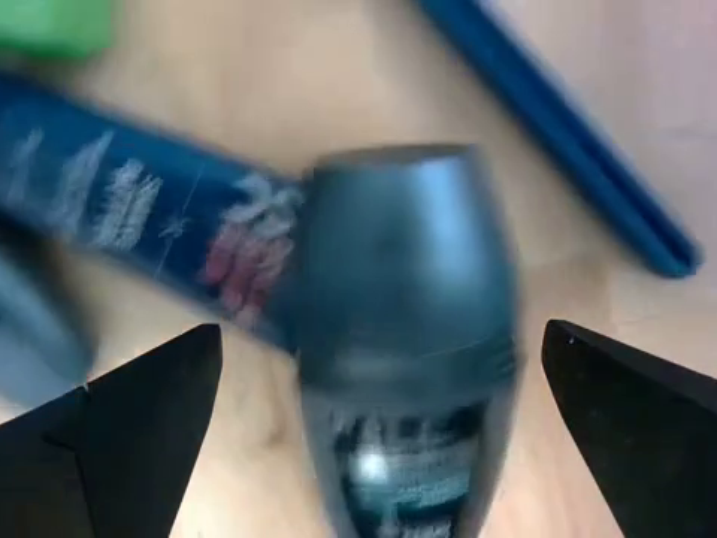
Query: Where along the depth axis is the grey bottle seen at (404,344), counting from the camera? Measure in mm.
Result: 77mm
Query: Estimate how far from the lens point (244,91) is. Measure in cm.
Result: 11.4cm
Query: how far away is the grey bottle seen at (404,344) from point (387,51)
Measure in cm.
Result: 6.9cm
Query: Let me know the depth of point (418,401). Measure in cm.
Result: 7.9cm
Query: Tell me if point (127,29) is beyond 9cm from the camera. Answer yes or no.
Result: yes
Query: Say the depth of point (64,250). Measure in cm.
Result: 12.3cm
